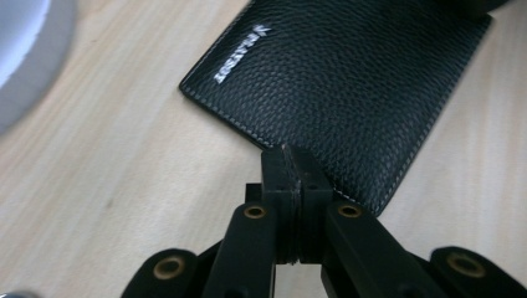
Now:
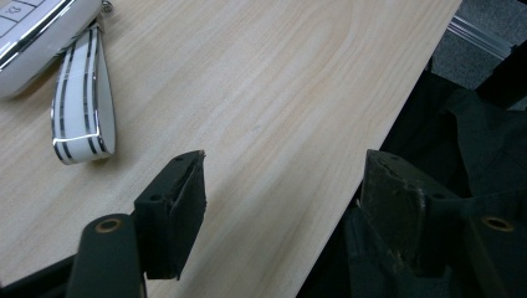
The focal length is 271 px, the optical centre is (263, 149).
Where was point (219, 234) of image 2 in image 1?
out of view
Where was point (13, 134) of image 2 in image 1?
out of view
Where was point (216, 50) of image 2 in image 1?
out of view
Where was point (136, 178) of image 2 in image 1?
out of view
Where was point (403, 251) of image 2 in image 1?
on the gripper
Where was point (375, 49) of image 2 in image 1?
out of view
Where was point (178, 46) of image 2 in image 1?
out of view
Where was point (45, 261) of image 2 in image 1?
out of view
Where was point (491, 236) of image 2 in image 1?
on the gripper
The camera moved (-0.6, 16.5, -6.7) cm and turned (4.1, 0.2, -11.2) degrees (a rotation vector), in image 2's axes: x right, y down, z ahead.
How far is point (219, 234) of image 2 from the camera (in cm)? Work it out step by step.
Same point in image 1: out of view, so can't triangulate
Depth ≈ 11.9 cm
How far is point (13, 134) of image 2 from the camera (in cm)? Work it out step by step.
Same point in image 1: out of view, so can't triangulate
Depth ≈ 12.1 cm
